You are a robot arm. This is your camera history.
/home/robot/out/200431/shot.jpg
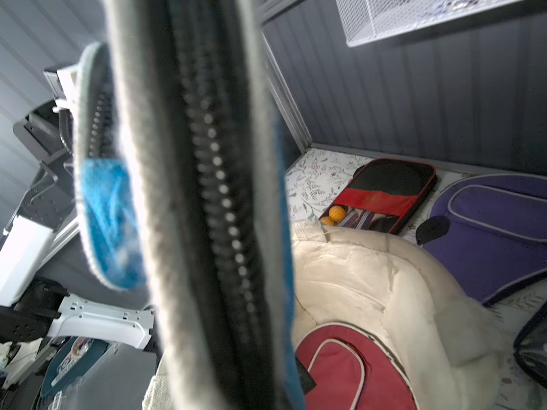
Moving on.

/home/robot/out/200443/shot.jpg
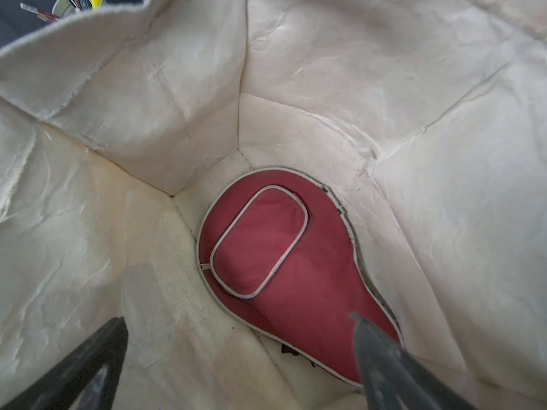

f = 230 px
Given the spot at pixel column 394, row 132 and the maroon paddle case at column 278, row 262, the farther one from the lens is the maroon paddle case at column 278, row 262.
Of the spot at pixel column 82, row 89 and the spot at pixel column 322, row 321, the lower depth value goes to the spot at pixel column 82, row 89.
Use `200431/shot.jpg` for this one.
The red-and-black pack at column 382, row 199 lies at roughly 59.2 centimeters from the camera.
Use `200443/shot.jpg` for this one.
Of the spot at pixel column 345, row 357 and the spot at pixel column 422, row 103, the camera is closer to the spot at pixel column 422, row 103.
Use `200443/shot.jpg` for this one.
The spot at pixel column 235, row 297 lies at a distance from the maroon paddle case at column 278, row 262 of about 7.0 centimeters.
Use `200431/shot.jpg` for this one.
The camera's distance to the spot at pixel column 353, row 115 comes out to 73.0 centimeters.
